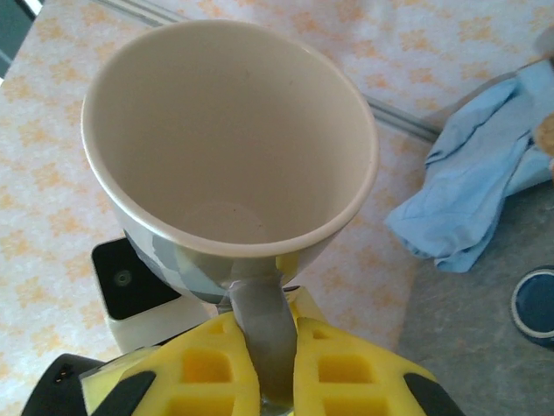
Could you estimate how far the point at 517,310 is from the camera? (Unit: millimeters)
Close to 366 millimeters.
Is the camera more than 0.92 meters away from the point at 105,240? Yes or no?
no
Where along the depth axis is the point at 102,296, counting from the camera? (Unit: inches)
7.0 inches.
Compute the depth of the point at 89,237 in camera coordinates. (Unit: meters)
That's 0.675 meters.
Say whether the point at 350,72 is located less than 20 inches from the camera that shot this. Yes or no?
no
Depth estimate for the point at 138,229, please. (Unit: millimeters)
Its depth is about 80 millimeters.
